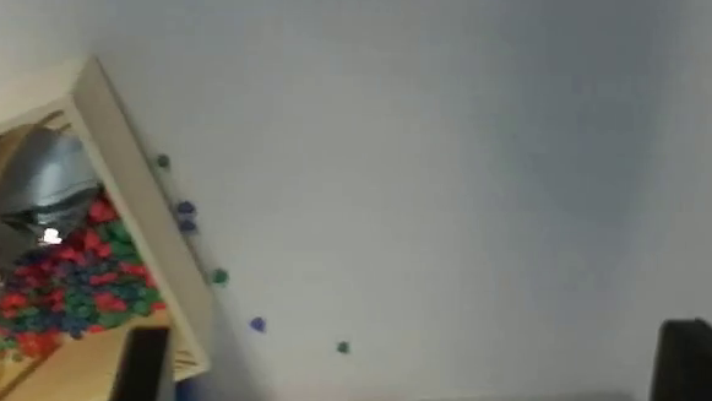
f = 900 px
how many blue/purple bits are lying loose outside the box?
three
Which of the spot at x=480, y=369 and the spot at x=244, y=65 is the camera farther from?
The spot at x=480, y=369
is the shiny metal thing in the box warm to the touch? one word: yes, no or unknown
unknown
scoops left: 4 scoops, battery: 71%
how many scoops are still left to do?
4 scoops
How far apart are the spot at x=45, y=180 and the spot at x=10, y=136 in real space, point to point? Report lengths in centimeters.
~2.3cm
what depth is the spot at x=406, y=125 at
Report lengths in centimeters.
~41.5cm
What distance is the spot at x=45, y=180 from the camera at? Report lengths in centimeters.
~36.6cm
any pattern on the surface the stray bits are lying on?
no, it's plain
